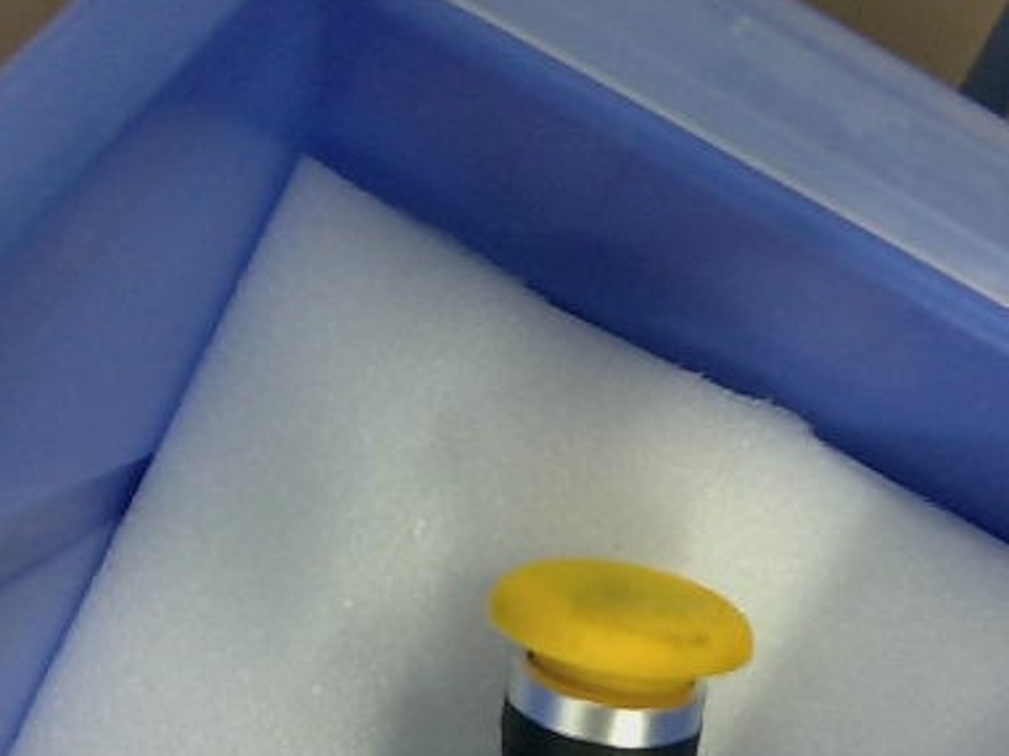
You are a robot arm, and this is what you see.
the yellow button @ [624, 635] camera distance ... 0.167 meters
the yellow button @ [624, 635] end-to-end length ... 0.037 meters
